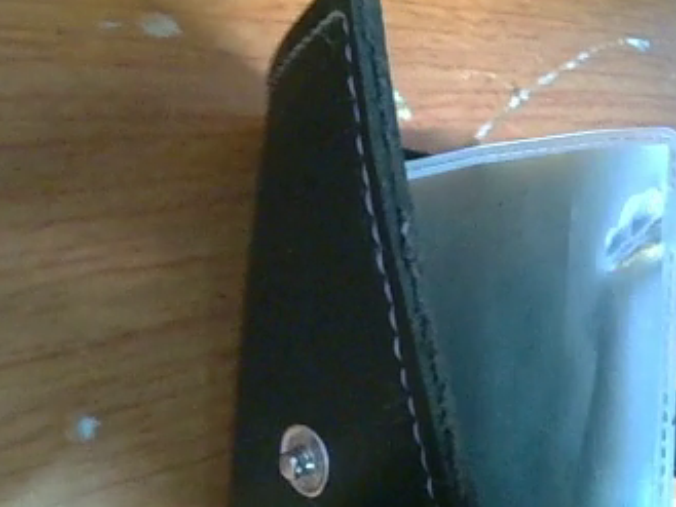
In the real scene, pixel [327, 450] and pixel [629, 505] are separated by 54 millimetres, point to point.
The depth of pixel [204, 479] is 127 millimetres.
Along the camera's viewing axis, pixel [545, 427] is 127 millimetres out.
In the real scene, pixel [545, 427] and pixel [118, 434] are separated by 66 millimetres, point to point.
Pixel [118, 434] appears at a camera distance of 119 millimetres.
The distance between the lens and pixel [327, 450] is 104 millimetres.
